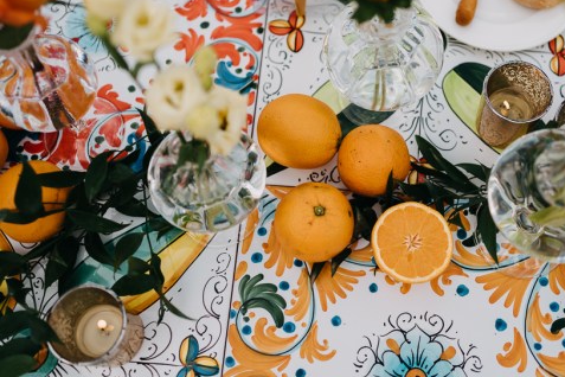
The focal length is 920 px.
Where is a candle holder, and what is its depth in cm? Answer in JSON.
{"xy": [94, 327], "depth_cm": 79.4}
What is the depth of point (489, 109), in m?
0.860
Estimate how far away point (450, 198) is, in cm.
83.6
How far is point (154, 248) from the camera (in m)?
0.851
